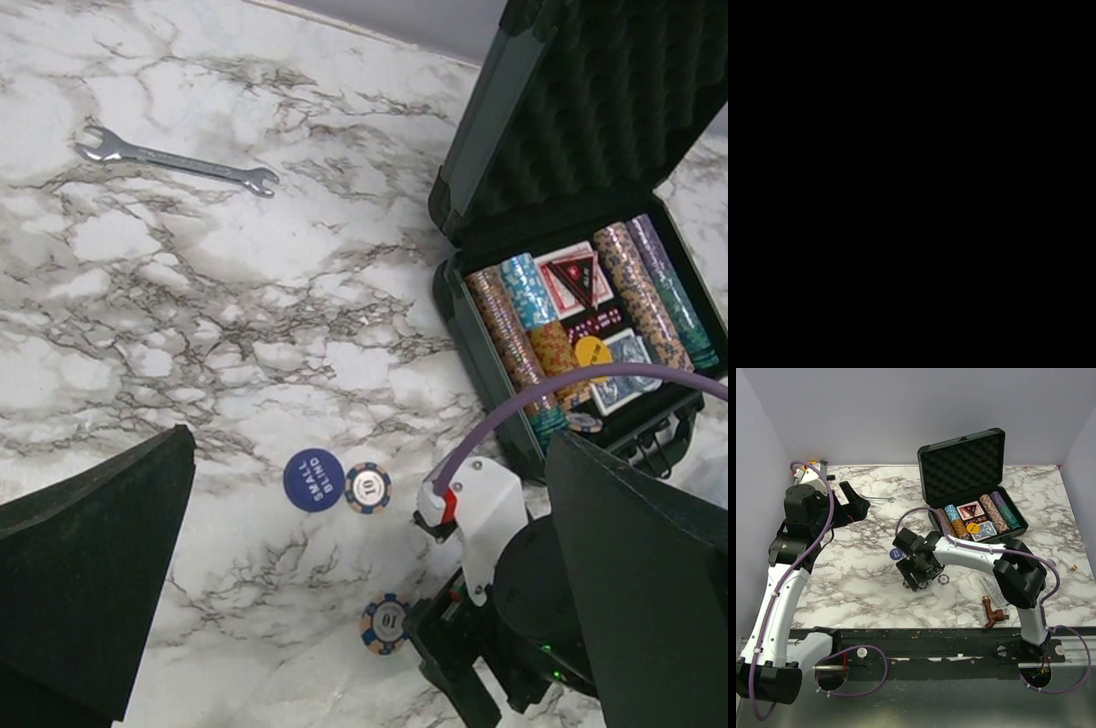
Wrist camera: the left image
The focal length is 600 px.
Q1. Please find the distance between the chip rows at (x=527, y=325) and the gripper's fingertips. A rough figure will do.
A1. approximately 42 centimeters

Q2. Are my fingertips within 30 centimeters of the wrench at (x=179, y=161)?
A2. no

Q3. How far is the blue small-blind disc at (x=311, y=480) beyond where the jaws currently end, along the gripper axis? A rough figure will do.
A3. approximately 14 centimeters

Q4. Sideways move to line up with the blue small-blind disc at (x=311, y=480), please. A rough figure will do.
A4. 6 centimeters left

